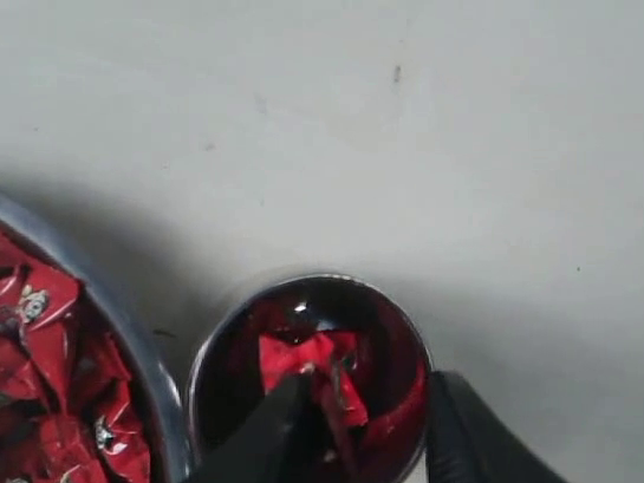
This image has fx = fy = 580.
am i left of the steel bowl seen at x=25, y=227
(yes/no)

no

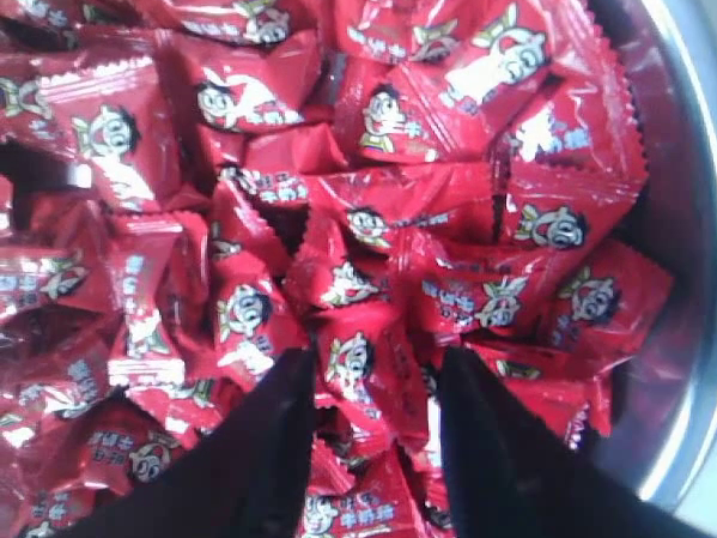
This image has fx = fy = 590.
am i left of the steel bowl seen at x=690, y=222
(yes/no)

yes

